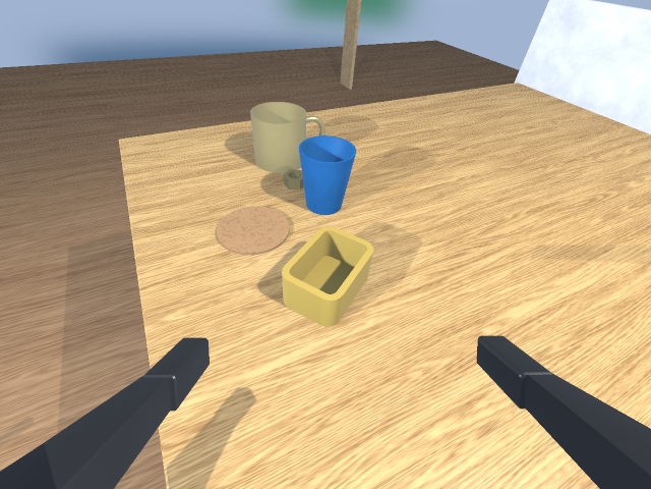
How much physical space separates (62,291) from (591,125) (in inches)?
78.01

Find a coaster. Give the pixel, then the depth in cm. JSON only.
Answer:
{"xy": [252, 230], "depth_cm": 44.5}

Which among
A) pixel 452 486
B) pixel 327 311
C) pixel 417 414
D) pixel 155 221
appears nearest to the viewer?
pixel 452 486

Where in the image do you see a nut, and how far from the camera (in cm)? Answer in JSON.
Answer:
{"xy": [293, 182], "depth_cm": 51.9}

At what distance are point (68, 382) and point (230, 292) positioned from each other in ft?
3.983

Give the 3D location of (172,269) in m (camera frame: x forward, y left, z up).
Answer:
(0.392, 0.183, -0.030)

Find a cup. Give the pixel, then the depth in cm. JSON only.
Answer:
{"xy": [326, 175], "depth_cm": 42.8}

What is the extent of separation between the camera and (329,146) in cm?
47.5

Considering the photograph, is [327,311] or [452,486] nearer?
[452,486]

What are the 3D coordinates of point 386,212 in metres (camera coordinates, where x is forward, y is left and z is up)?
(0.498, -0.092, 0.049)

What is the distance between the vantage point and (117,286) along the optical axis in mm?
1483

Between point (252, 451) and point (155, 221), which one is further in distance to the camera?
point (155, 221)

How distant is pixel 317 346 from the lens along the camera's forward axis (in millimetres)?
330

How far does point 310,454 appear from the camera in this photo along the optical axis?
10.29 inches

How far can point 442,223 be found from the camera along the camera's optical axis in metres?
0.487

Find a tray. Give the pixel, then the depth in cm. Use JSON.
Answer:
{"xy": [327, 275], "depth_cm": 39.5}

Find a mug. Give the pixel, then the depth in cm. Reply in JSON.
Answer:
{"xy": [280, 137], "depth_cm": 51.7}

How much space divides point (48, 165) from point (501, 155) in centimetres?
266.4

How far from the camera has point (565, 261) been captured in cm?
44.3

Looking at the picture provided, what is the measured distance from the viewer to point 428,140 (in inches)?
27.12

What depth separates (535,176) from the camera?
23.76 inches

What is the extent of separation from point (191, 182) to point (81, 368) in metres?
1.112
